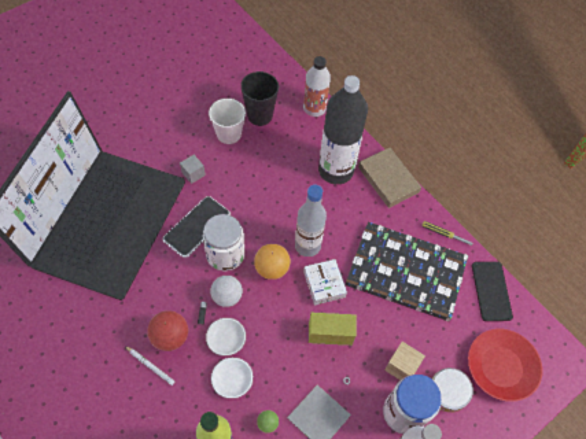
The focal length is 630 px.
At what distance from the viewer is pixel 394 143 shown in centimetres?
273.4

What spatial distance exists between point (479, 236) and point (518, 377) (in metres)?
1.286

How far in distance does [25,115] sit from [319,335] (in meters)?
0.926

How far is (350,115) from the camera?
130.8 centimetres

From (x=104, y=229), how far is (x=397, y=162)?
70.5 centimetres

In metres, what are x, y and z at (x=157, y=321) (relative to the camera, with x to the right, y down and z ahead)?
(-0.273, 0.205, 1.250)

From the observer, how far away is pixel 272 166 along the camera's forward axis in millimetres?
1536

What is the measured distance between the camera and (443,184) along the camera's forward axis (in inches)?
103.88

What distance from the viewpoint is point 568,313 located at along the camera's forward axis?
2.369m

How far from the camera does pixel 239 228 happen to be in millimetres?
1316

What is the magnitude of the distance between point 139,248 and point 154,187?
164 mm

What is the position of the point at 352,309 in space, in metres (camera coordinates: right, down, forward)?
(0.129, 0.196, 1.359)

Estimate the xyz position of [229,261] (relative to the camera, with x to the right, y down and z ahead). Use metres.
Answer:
(-0.136, 0.090, 1.350)

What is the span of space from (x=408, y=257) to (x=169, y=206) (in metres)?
0.560

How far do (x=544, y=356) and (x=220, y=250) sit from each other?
0.727 meters

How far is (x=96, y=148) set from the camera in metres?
1.497

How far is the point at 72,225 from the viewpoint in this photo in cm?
141.9

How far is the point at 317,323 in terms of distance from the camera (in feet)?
4.188
